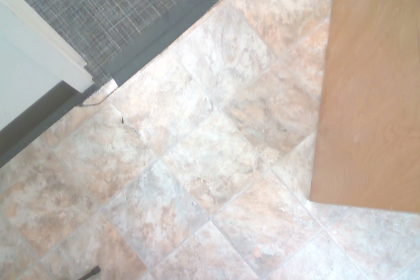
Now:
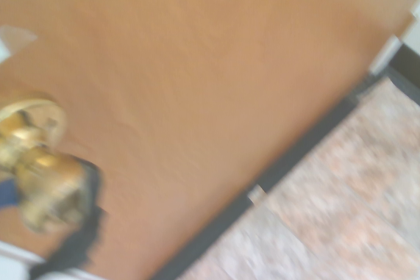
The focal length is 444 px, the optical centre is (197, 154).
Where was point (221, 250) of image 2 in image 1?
[182, 45]
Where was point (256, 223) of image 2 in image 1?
[219, 20]
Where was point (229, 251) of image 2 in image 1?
[190, 47]
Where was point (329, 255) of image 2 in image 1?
[289, 55]
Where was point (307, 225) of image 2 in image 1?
[271, 25]
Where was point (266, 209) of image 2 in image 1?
[231, 6]
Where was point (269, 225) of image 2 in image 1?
[232, 23]
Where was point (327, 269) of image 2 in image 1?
[285, 68]
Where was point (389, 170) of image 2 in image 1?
out of view
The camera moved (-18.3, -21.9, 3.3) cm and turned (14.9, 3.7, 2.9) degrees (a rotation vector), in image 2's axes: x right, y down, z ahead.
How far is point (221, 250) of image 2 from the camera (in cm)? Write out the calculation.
Same point in image 1: (182, 45)
Lens distortion: small
Without the rotation = (182, 45) rotated by (-14.9, -3.7, -2.9) degrees = (151, 164)
Disparity in y = 164 - 250 = -86 px
Pixels from centre = 164 - 154 = 10 px
Depth = (focal length × move down - pixels from centre × move ahead) / disparity = (444 × (-21.9) - 10 × 3.3) / (-86) = (-9723.6 - 33) / (-86) = -9756.6 / (-86) = 113.4 cm
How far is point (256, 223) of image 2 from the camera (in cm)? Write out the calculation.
Same point in image 1: (219, 20)
Lens distortion: small
Without the rotation = (219, 20) rotated by (-14.9, -3.7, -2.9) degrees = (186, 139)
Disparity in y = 139 - 223 = -84 px
Pixels from centre = 139 - 154 = -15 px
Depth = (focal length × move down - pixels from centre × move ahead) / disparity = (444 × (-21.9) - (-15) × 3.3) / (-84) = (-9723.6 - (-49.5)) / (-84) = -9674.1 / (-84) = 115.2 cm
